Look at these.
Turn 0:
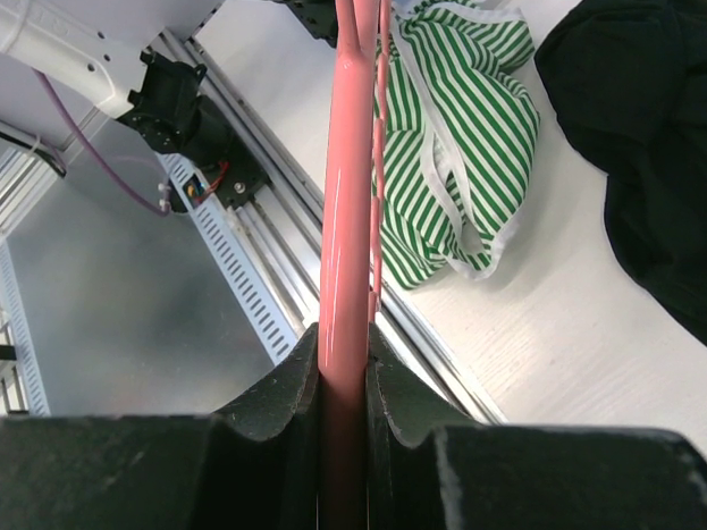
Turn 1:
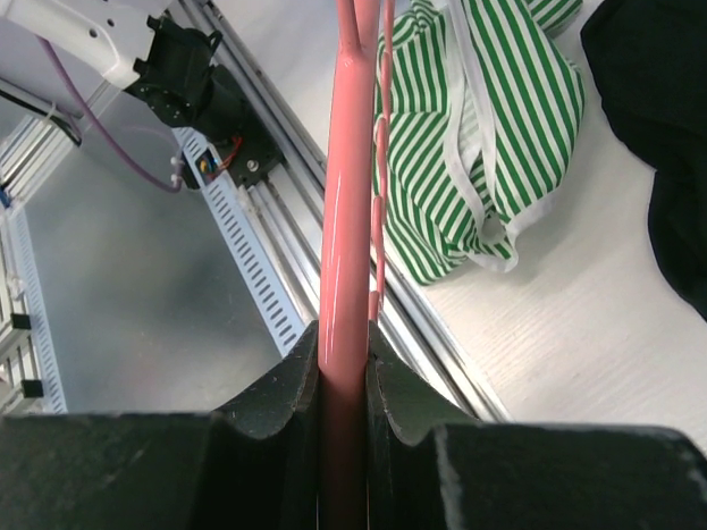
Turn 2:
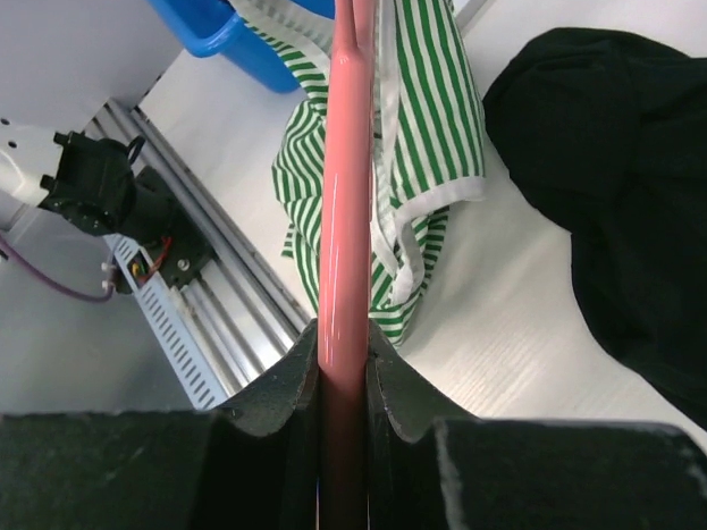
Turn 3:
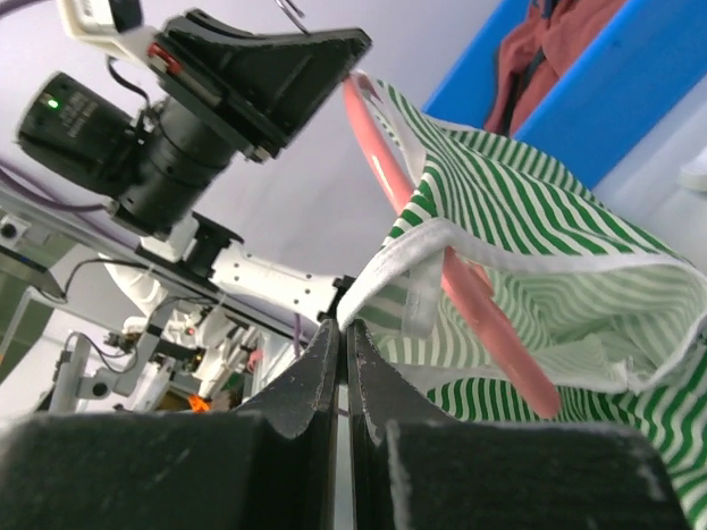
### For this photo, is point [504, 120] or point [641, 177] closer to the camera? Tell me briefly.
Point [641, 177], by the look of it.

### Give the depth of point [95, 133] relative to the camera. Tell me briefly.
0.302 meters, roughly.

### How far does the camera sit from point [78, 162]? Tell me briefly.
It's about 0.304 meters away.

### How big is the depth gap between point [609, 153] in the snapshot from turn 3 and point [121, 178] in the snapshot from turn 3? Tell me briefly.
Around 0.128 meters deeper.

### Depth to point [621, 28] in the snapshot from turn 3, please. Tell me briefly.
0.368 meters or so.

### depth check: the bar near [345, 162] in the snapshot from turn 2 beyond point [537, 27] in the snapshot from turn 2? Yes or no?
No

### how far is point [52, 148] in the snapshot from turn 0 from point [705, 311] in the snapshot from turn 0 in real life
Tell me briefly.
About 0.916 meters apart.

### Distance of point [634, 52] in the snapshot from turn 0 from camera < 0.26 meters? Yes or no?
No

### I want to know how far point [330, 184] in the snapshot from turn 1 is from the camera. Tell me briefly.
I'd say 0.111 meters.

